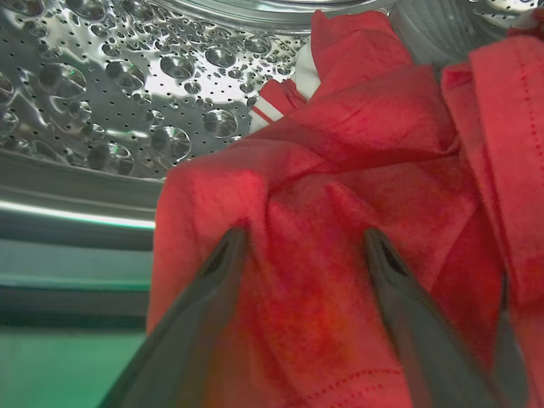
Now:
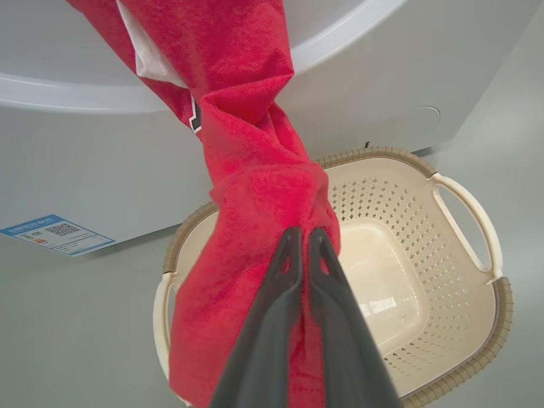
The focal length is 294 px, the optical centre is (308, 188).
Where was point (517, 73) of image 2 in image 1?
out of view
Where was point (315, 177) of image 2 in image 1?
moved
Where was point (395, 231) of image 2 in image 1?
out of view
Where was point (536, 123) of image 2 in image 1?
out of view
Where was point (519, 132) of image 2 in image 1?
out of view
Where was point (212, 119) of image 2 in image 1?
moved
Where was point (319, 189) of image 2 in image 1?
moved
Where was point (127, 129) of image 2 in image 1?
out of view
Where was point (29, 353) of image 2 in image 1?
out of view
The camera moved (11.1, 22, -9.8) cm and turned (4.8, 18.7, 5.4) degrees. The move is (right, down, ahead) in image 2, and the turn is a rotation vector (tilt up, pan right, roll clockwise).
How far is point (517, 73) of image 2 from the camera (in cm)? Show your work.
Same point in image 1: out of view, so can't triangulate
Depth by eye ≈ 56.1 cm
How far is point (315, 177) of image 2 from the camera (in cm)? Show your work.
Same point in image 1: it moved, so can't triangulate
Depth by eye ≈ 12.0 cm
